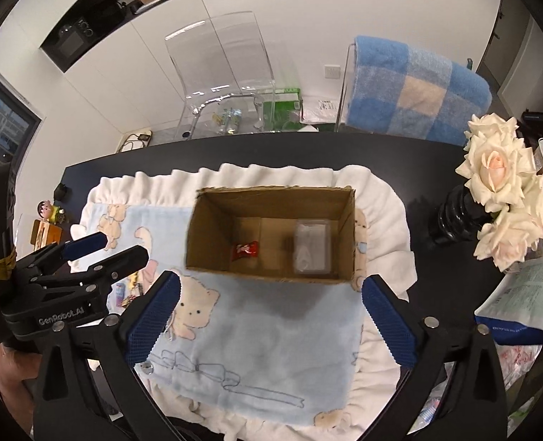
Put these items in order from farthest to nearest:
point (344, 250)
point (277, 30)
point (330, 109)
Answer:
point (330, 109) > point (277, 30) > point (344, 250)

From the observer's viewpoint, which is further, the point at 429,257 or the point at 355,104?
the point at 355,104

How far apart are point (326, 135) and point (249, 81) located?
0.651 m

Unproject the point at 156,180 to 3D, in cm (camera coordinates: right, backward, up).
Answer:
(-25.3, -42.8, 8.5)

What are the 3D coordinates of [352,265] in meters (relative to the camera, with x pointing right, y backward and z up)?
(0.077, -0.195, -0.044)

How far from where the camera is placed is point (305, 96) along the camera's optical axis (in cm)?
105.4

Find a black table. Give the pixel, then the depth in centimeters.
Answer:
(234,153), 41.1 centimeters

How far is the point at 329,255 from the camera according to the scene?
302 millimetres

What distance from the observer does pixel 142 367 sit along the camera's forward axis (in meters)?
0.309

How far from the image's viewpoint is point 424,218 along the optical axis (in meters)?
0.307

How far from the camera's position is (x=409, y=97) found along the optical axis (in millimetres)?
390

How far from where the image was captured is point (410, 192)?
1.064ft

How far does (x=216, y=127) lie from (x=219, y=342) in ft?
2.979

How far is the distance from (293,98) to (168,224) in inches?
36.07

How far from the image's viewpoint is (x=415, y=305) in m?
0.270

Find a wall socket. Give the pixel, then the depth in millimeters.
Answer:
(332,71), 877 millimeters

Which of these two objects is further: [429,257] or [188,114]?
[188,114]

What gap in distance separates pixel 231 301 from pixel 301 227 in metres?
0.159

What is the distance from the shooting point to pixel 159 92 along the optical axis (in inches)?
41.87

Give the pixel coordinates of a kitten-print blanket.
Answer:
(270, 324)

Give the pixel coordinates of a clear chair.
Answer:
(220,68)
